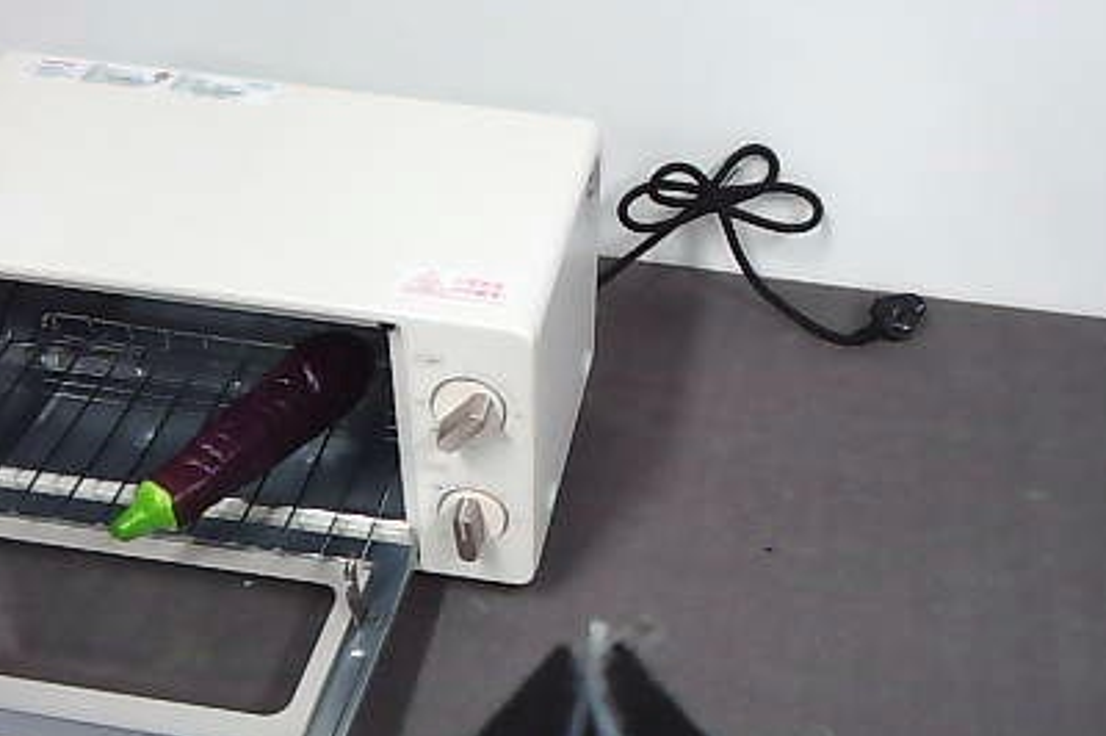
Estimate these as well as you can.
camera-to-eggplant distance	66 cm
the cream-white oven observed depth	59 cm
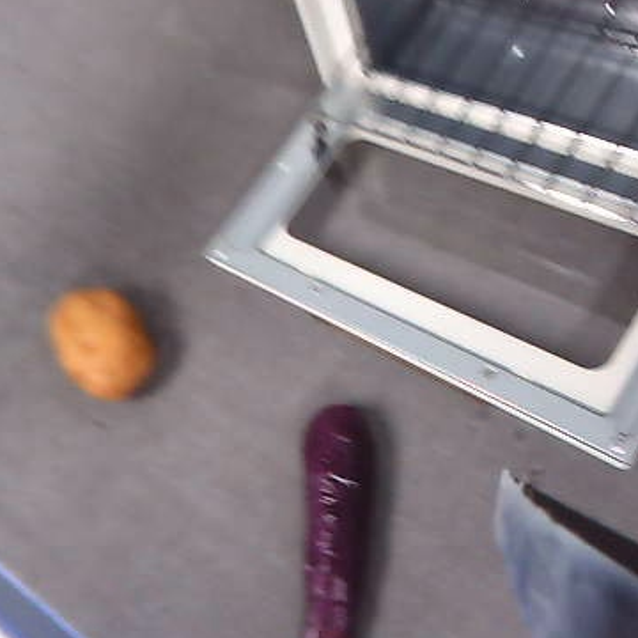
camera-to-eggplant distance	48 cm
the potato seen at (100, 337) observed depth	53 cm
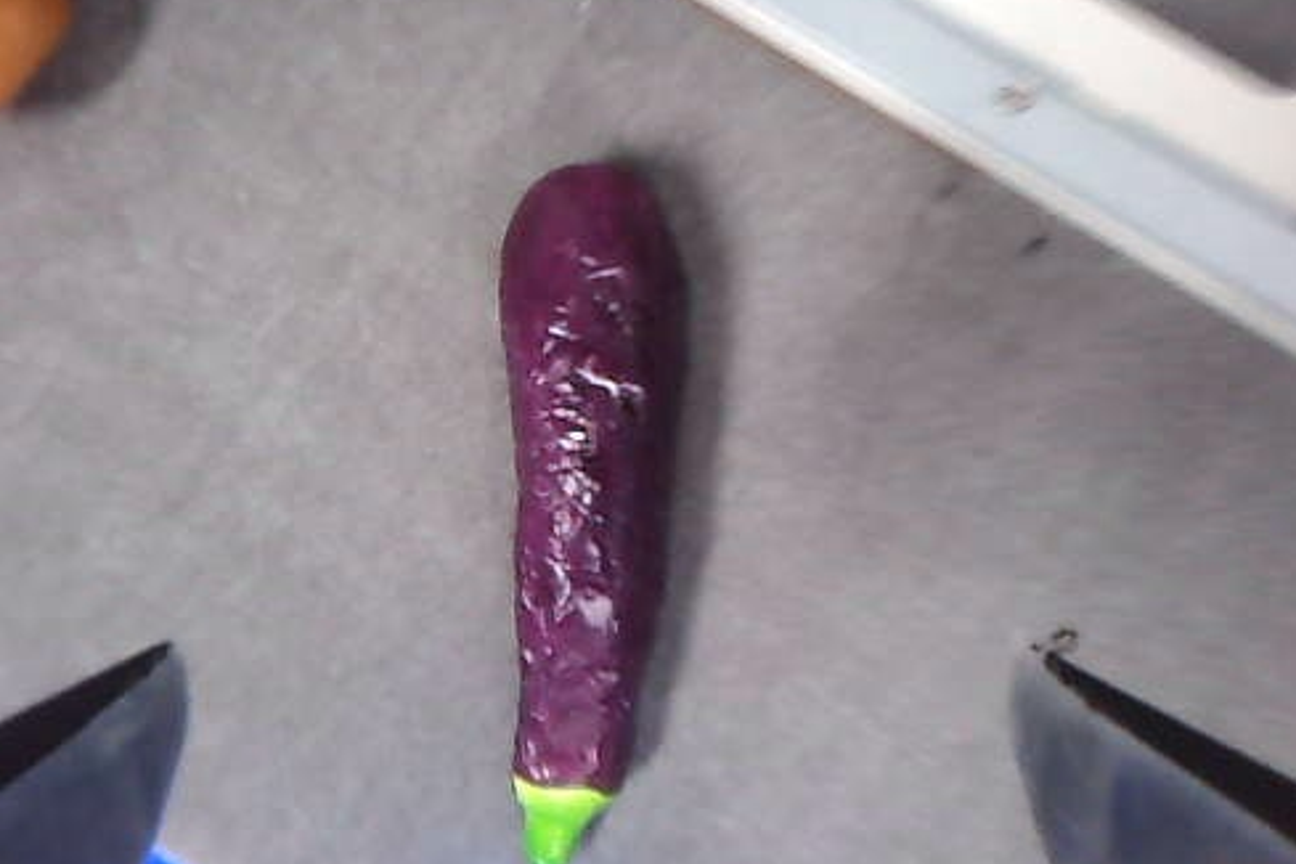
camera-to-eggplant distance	27 cm
